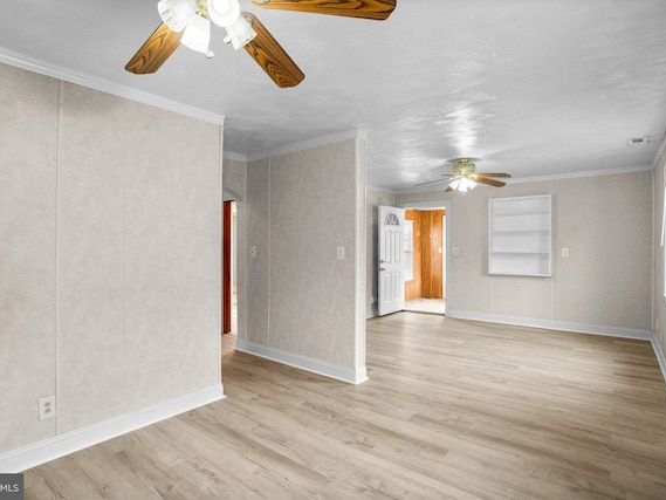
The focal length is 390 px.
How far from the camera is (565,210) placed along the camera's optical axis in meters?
6.08

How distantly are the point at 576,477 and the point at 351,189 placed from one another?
2656 millimetres

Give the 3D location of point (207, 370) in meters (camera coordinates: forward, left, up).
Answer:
(3.26, 1.06, -1.01)

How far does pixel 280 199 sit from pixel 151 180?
5.37 feet

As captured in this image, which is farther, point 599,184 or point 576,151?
point 599,184

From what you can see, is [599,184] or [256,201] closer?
[256,201]

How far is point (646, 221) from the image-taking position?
219 inches

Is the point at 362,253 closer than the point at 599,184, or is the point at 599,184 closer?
the point at 362,253

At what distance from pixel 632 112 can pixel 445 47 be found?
83.7 inches

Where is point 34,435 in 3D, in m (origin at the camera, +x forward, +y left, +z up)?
(2.29, 1.80, -1.12)

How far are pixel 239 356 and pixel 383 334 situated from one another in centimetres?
225

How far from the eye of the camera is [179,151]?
3056 millimetres

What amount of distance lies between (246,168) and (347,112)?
1.87m

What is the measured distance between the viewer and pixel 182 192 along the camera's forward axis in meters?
3.07

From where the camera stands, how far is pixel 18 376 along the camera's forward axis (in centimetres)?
223

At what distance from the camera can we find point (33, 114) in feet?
7.54

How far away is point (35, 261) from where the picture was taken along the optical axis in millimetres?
2301

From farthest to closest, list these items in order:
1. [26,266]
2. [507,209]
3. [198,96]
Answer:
[507,209] > [198,96] > [26,266]

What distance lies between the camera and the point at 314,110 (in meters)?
3.18

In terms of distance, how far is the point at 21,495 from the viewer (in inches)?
77.8

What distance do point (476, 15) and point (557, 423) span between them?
2812 mm

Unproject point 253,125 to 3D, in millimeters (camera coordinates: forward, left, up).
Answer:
(3559, 732, 1137)

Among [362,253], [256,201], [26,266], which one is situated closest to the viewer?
[26,266]
